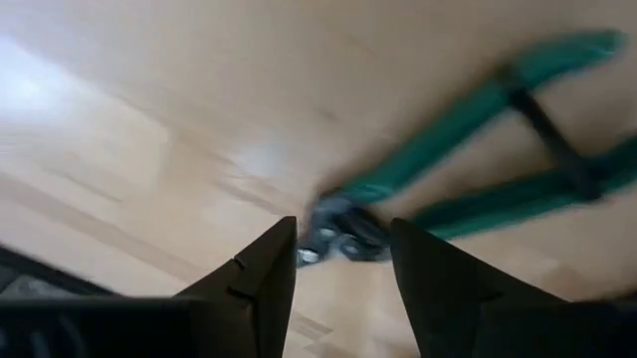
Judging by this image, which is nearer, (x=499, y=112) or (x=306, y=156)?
(x=499, y=112)

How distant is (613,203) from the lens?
4.77 inches

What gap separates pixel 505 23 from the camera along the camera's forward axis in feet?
0.297

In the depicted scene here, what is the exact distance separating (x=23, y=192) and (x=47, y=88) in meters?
0.089

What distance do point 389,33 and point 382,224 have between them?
0.083 m

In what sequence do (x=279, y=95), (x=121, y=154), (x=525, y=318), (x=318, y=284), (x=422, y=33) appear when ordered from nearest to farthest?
(x=525, y=318) → (x=422, y=33) → (x=279, y=95) → (x=121, y=154) → (x=318, y=284)

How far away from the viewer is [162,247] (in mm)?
194

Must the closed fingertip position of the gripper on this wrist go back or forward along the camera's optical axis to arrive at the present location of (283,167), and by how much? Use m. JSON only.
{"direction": "forward", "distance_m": 0.029}

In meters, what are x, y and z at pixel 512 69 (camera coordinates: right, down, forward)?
(0.060, -0.033, 0.098)

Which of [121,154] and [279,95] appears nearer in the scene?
[279,95]

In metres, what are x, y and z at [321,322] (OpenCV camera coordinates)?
(0.004, 0.099, 0.219)

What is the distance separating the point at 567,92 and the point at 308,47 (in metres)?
0.083

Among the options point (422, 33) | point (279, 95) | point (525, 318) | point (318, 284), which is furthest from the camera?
point (318, 284)

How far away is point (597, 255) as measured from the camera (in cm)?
13.8

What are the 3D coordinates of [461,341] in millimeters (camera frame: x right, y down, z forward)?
(29, 33, 65)

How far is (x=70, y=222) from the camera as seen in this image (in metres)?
0.195

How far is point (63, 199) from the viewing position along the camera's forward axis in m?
0.181

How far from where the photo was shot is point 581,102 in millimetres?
101

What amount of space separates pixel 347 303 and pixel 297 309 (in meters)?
0.037

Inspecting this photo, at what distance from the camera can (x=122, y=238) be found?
196mm

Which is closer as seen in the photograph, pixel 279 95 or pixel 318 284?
pixel 279 95

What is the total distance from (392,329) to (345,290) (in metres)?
0.049

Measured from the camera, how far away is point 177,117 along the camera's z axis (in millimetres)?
131

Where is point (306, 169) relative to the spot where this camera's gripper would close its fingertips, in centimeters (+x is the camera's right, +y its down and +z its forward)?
(-1.5, -2.2, 2.7)

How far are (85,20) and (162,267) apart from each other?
0.152m

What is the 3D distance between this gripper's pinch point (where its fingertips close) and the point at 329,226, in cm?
4.0

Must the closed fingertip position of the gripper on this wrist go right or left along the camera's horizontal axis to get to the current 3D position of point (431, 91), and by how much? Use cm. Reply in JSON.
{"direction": "right", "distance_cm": 2.7}
